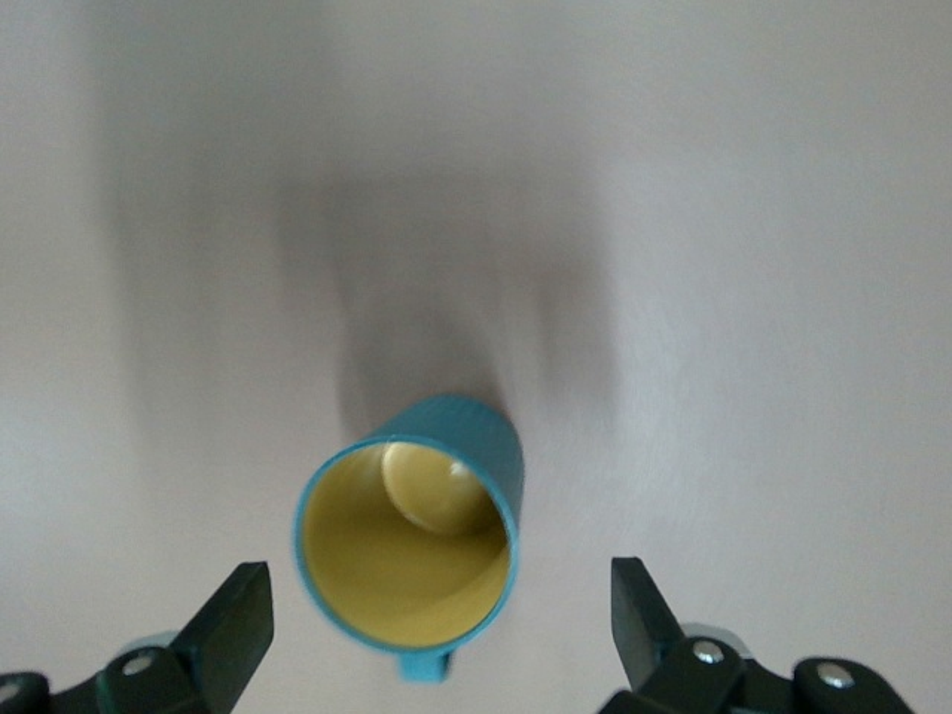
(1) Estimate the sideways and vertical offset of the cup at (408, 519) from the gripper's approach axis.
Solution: left: 2 centimeters, down: 3 centimeters
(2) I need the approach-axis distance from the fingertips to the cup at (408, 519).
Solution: 11 centimeters
